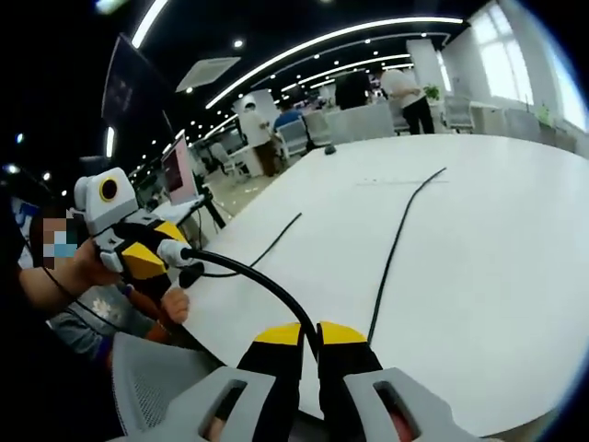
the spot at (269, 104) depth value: 4.815 meters
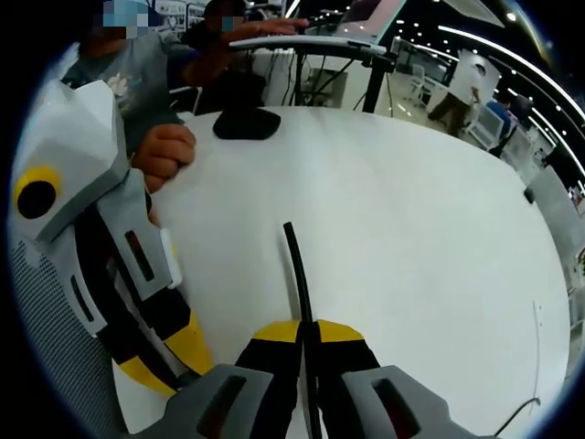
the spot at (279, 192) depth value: 0.195 meters
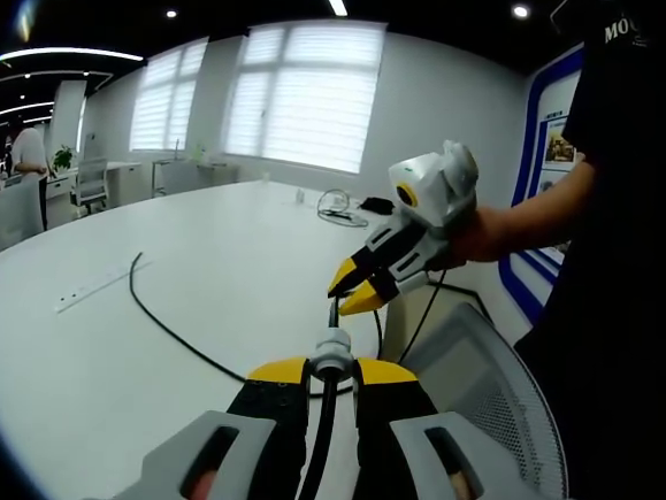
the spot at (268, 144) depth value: 2.654 meters
